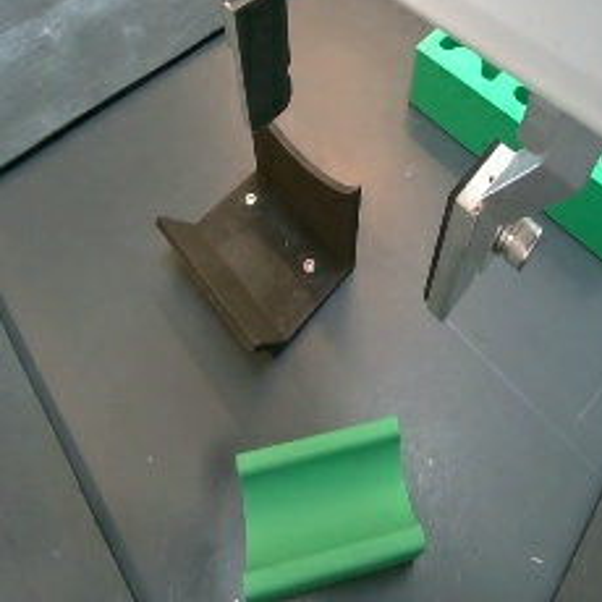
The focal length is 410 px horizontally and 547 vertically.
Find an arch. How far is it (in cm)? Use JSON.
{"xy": [328, 509], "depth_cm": 24.5}
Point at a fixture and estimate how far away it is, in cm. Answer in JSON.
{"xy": [263, 252], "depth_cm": 34.2}
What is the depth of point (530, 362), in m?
0.309
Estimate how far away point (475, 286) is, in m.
0.337
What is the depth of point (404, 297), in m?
0.333
